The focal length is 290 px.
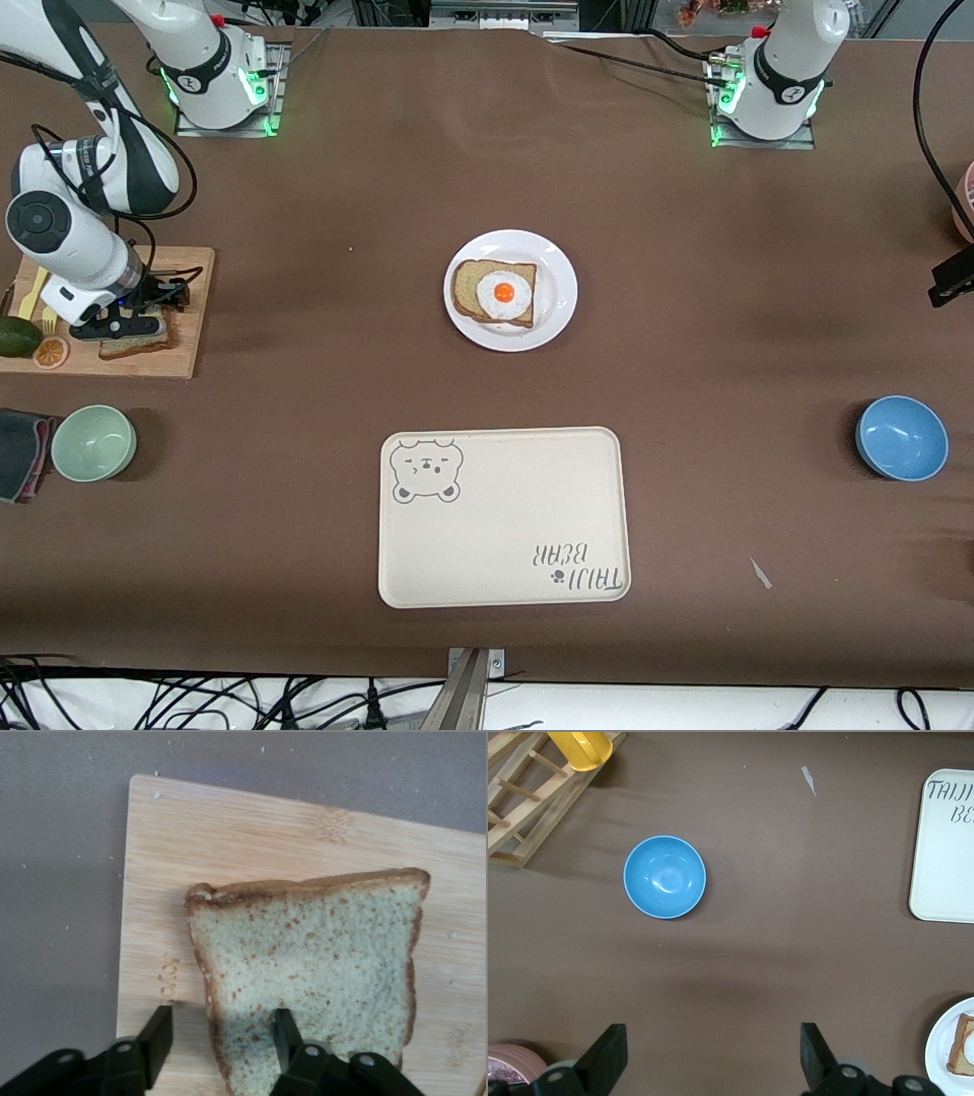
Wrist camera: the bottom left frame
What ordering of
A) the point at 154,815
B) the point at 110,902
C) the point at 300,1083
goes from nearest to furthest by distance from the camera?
the point at 300,1083
the point at 154,815
the point at 110,902

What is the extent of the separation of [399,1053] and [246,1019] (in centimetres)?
9.0

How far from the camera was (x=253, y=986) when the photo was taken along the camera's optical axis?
0.145 metres

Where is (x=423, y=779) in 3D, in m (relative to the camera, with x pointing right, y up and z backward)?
(0.096, 0.073, -0.157)

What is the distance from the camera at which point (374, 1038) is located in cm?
15.7

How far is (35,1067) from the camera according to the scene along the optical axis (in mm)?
102

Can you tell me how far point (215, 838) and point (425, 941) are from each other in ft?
0.425

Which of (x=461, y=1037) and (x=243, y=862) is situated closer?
(x=243, y=862)

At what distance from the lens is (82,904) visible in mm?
158

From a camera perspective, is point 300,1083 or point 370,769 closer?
point 300,1083

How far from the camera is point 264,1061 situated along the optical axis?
0.156 meters

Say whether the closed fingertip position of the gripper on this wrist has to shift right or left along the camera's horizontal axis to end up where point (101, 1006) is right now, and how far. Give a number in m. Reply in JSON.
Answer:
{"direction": "left", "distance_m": 0.075}

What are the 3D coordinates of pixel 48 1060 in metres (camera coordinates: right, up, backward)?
(-0.070, -0.051, -0.103)

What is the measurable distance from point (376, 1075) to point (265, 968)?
64 mm

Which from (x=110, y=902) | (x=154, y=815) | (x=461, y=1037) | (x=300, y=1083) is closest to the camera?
(x=300, y=1083)

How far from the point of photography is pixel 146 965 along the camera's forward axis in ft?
0.508

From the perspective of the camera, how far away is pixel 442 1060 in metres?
0.188

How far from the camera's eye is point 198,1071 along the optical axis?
175 millimetres

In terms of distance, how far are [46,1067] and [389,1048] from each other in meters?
0.161

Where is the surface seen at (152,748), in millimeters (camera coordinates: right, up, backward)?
(-45, 81, -142)

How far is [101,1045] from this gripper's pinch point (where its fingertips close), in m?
0.082

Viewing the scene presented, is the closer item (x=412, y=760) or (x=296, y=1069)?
(x=296, y=1069)

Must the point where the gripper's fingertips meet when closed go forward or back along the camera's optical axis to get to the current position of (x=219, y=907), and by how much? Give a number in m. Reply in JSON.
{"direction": "back", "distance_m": 0.028}

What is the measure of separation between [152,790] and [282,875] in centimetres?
7.3

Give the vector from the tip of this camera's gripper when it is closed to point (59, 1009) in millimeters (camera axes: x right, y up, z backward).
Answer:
(-99, 4, -8)

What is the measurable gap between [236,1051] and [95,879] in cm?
11.7

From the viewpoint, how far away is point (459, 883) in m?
0.158
